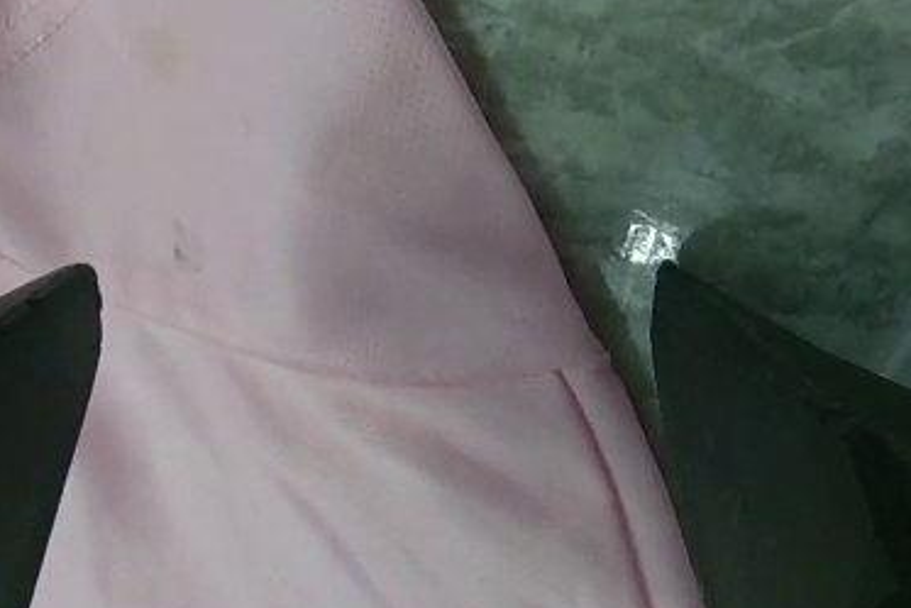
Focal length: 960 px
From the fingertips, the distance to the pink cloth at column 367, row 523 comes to 0.073 m.
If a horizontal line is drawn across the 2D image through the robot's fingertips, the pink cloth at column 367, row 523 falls below it.
